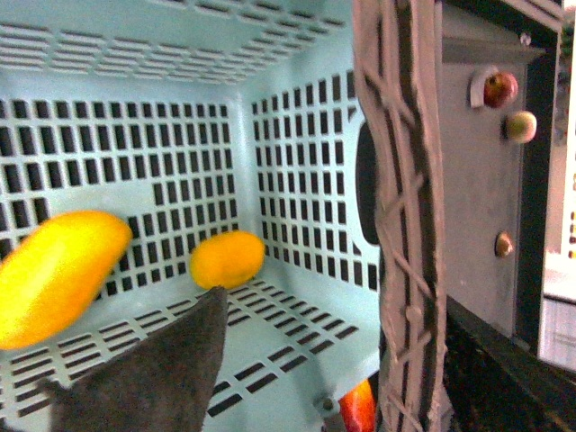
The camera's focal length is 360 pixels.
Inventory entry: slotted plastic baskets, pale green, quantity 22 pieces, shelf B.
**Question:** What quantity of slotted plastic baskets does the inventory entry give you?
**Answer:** The entry lists 22 pieces.

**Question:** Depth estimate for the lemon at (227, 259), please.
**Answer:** 36.1 centimetres

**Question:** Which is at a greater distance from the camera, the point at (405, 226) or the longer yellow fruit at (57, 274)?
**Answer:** The longer yellow fruit

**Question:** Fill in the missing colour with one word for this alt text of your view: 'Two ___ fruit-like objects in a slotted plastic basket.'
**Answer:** Yellow

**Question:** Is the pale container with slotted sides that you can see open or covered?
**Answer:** It is open, with no lid covering it.

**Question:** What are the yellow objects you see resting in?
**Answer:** They are resting in a pale blue-green basket with slotted sides.

